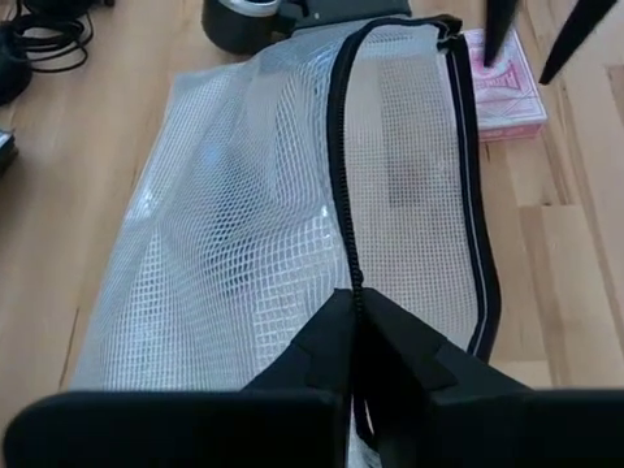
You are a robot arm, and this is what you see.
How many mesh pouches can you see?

Just one.

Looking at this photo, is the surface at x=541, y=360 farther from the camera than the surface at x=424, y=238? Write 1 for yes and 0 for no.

0

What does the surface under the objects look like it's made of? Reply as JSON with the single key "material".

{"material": "wood"}

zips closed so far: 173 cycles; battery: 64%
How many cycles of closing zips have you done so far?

173 cycles

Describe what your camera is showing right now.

A translucent mesh pouch with an open black zipper lies on a wooden surface, with a small pink and white box, a dark cylindrical object and a black cable around it, and black gripper parts in the foreground.

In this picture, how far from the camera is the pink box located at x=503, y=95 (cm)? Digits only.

30.1

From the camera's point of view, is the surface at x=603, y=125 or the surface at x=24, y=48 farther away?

surface at x=24, y=48

